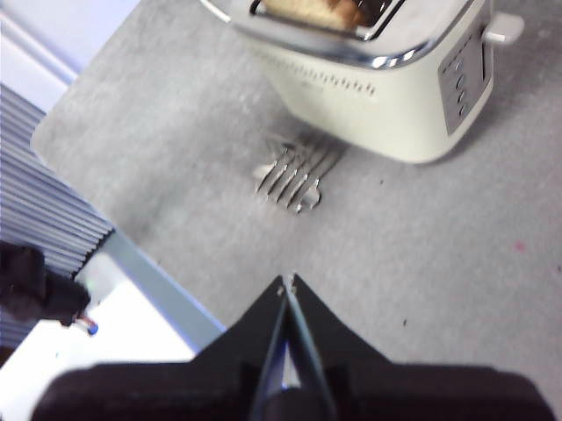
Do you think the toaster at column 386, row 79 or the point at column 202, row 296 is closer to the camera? The toaster at column 386, row 79.
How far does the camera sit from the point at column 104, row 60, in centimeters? Roughly 87.0 centimeters.
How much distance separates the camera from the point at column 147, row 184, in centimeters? Roughly 64.3 centimeters.
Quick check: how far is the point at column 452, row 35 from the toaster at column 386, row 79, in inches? Roughly 2.3 inches.
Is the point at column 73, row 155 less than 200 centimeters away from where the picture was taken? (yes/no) Yes.
